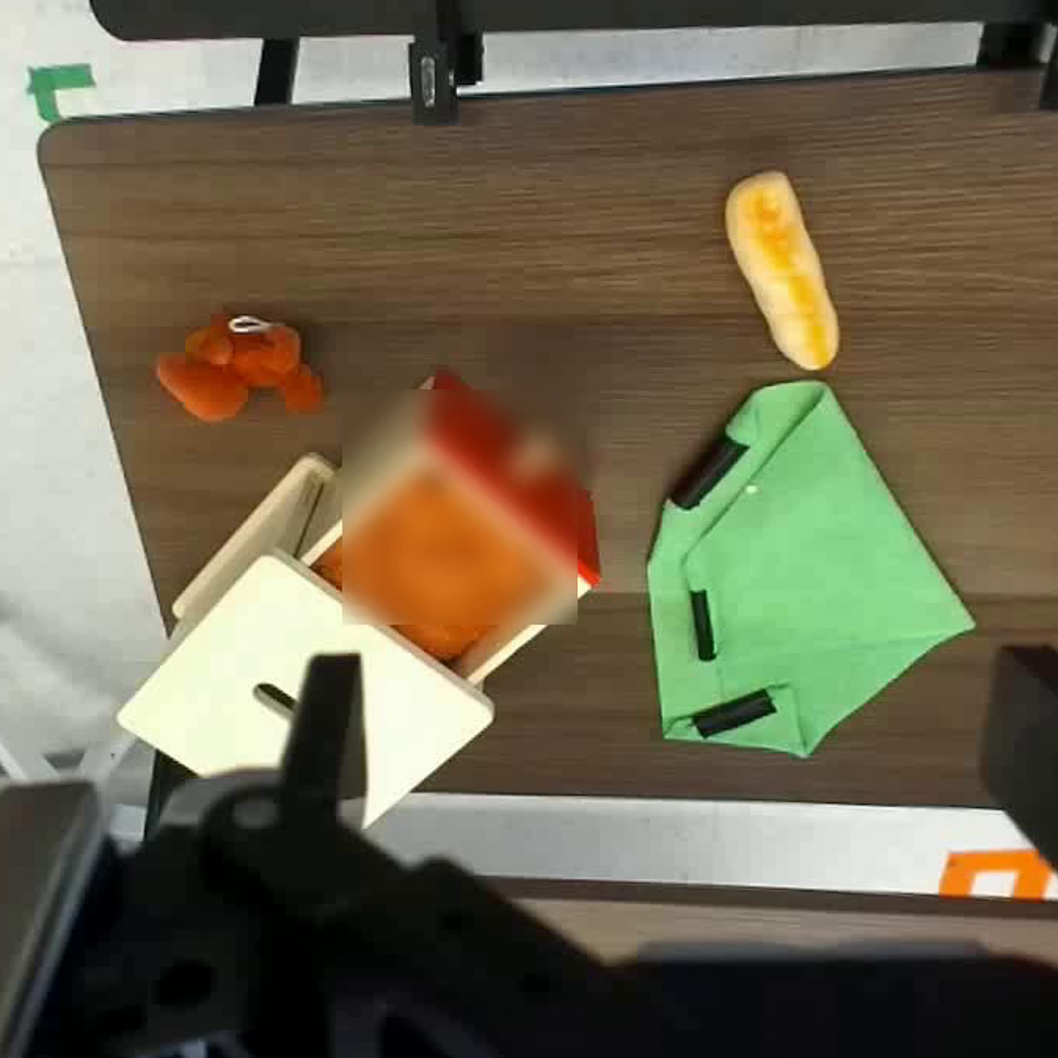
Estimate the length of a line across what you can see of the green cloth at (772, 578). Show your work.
True size ≈ 16.5 cm
Edge pixels: (656, 651), (895, 503)
Size in the image = √((895 − 656)² + (651 − 503)²) = 281 px
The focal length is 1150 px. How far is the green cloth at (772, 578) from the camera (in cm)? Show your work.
Depth = focal length × true size ÷ size in the image = 1150 × 16.5 ÷ 281 = 67.5 cm
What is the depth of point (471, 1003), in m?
0.08
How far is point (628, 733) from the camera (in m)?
0.75
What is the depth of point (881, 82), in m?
0.52
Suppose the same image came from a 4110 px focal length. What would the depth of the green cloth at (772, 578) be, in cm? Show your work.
Depth = focal length × true size ÷ size in the image = 4110 × 16.5 ÷ 281 = 241.3 cm
